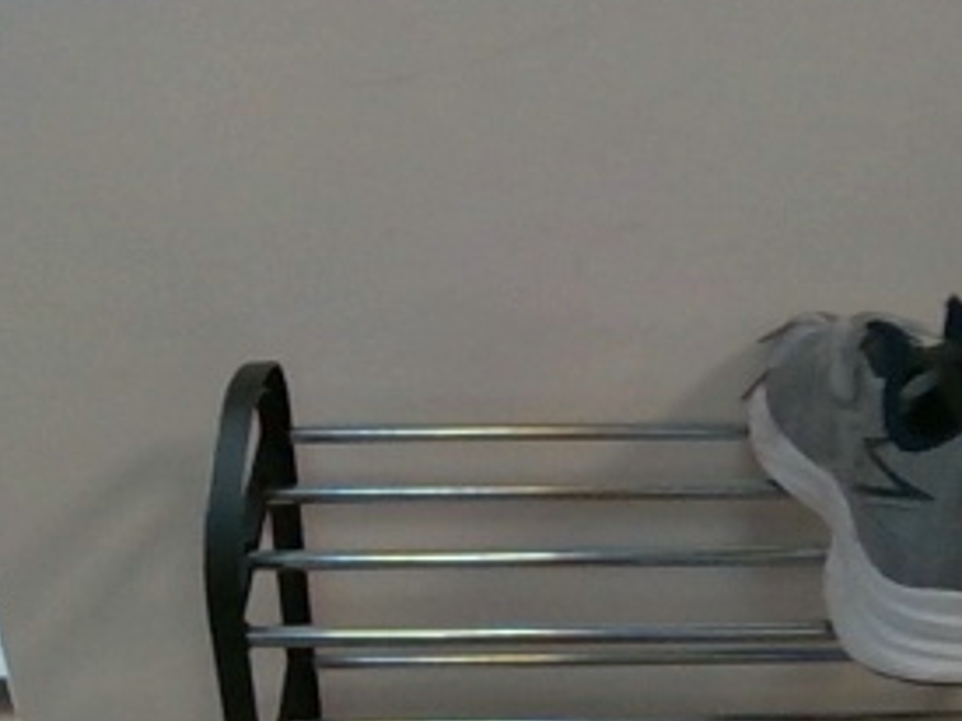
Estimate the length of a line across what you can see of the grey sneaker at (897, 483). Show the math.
Physical span: about 14.9 cm
Endpoints: (878, 315), (920, 680)
Apparent span = sqrt((920 - 878)^2 + (680 - 315)^2) = 367 px
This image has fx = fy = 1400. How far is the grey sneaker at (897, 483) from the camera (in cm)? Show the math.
Depth = focal length * physical span / apparent span = 1400 * 14.9 / 367 = 56.8 cm
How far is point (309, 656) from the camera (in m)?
0.809
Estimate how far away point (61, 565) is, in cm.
79.2
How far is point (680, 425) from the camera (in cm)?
72.2
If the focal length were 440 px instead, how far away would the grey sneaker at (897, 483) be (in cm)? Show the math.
Depth = focal length * physical span / apparent span = 440 * 14.9 / 367 = 17.9 cm
